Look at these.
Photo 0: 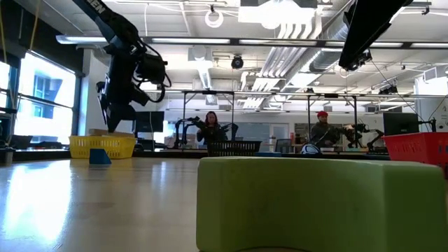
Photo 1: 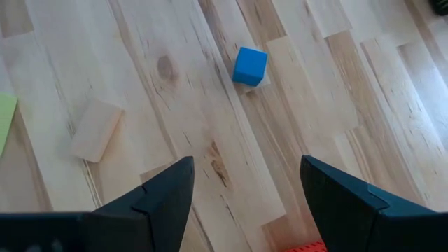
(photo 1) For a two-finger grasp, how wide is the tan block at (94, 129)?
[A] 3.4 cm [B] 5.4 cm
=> A
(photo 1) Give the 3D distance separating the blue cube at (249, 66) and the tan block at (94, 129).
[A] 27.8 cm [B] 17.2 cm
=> B
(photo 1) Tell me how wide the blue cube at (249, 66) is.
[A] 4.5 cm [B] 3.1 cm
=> B
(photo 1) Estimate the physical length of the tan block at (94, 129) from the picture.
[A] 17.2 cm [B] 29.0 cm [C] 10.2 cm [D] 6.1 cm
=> D
